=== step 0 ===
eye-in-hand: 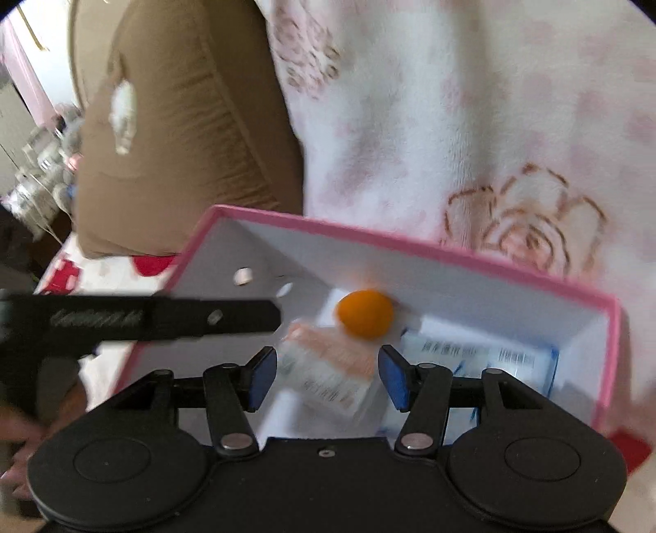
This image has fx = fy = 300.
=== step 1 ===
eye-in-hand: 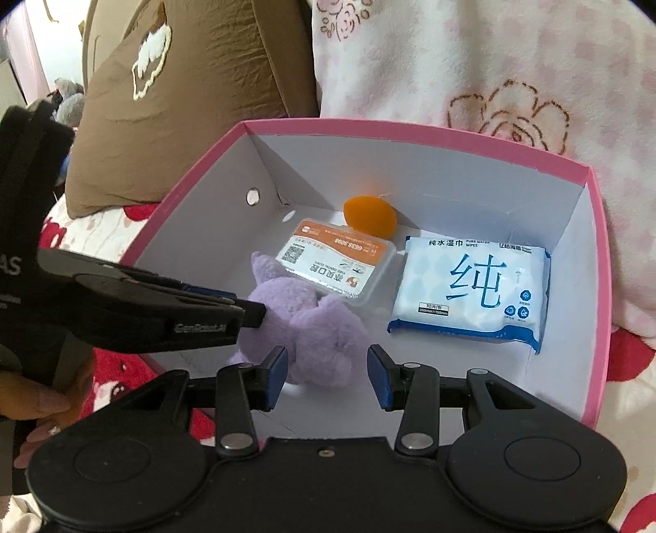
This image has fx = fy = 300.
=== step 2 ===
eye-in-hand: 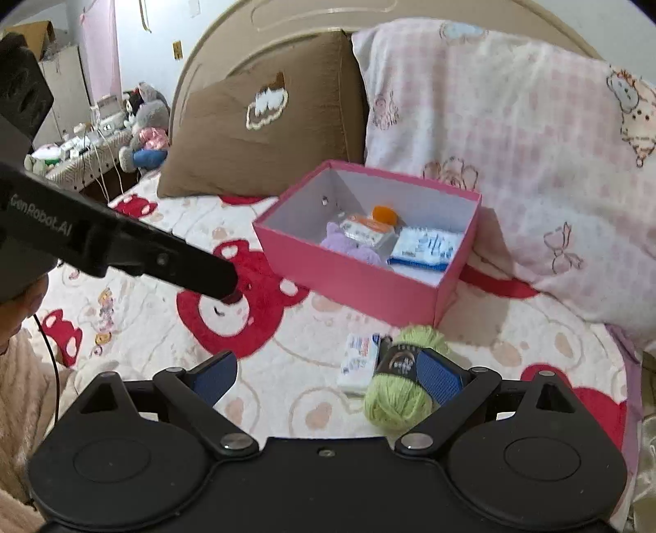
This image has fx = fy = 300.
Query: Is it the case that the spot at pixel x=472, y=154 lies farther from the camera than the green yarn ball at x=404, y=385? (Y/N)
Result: Y
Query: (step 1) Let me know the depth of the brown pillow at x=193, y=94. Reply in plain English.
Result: Depth: 26.7cm.
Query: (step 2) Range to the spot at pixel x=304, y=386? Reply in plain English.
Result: The depth is 36.5cm.
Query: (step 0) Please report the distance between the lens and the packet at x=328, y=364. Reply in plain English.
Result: Somewhere near 21.7cm.
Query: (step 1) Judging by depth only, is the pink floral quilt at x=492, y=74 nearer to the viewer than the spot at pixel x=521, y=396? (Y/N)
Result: N
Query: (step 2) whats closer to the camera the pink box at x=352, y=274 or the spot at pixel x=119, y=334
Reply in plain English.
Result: The pink box at x=352, y=274 is nearer.
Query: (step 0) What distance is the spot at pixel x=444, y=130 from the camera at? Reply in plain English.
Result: Roughly 12.6cm from the viewpoint.
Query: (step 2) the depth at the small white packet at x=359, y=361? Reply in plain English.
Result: It's roughly 35.9cm from the lens.
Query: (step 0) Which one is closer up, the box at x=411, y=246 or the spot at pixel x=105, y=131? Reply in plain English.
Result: Pretty sure it's the box at x=411, y=246.
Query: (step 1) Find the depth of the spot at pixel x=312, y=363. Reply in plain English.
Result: Its depth is about 19.0cm.
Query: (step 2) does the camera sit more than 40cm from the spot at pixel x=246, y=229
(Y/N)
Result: Y
